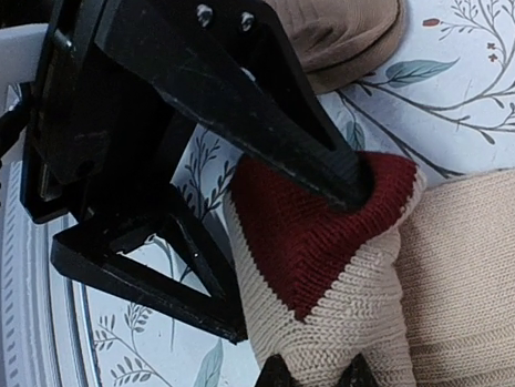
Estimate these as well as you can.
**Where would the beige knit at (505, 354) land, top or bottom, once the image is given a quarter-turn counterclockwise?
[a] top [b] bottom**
[a] top

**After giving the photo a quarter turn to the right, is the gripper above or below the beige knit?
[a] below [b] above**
[b] above

